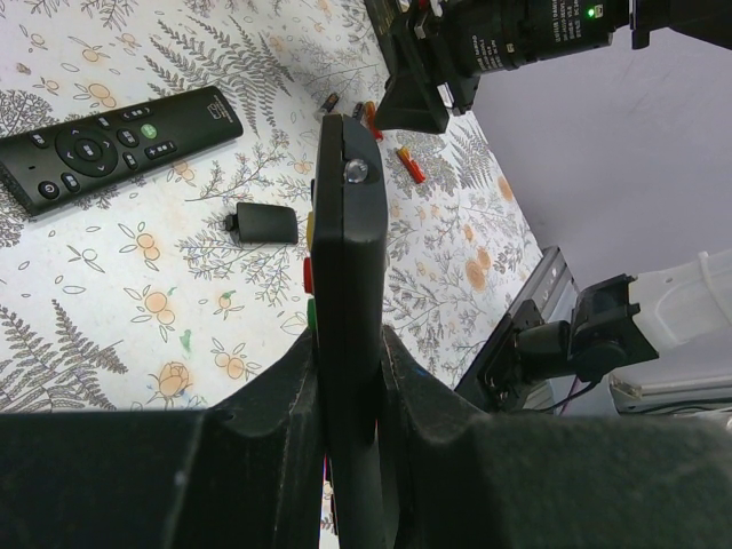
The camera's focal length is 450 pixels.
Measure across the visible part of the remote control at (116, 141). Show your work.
Actual size ≈ 3.9 cm
Edge pixels: (107, 112), (129, 177)
Size in pixels = sqrt((129 - 107)^2 + (177 - 112)^2) = 69 px
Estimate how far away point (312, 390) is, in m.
0.088
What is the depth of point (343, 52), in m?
0.471
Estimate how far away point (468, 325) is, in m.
0.481
